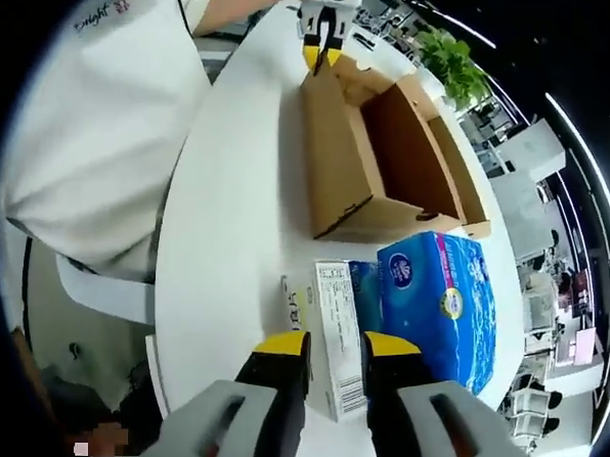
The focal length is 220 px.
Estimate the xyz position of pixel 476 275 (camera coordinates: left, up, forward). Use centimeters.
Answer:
(-12.4, -3.4, 11.8)

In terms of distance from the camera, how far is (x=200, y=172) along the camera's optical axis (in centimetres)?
19.6

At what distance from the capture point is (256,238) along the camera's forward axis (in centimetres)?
19.7

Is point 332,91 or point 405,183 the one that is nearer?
point 332,91

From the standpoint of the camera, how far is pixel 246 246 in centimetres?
19.0

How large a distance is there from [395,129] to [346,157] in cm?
20.1

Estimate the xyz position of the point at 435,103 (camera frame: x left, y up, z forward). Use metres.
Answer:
(-0.647, 0.660, 0.822)

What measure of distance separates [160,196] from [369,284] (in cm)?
23.0

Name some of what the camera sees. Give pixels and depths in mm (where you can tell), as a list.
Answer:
- potted plant (449, 57)
- box (414, 161): 277 mm
- soft blue tissue pack (434, 293): 104 mm
- white carton (337, 334): 125 mm
- white table (229, 242): 185 mm

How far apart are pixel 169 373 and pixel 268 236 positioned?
15.8 cm

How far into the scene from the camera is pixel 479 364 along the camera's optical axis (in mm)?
90

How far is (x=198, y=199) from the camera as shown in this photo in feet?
0.61

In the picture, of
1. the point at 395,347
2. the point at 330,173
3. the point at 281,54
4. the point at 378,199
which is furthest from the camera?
the point at 281,54

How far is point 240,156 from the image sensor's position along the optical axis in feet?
0.73

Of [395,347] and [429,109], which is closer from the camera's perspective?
[395,347]

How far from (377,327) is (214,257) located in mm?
145

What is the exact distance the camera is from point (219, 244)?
0.18 meters

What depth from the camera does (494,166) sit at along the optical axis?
2669 mm
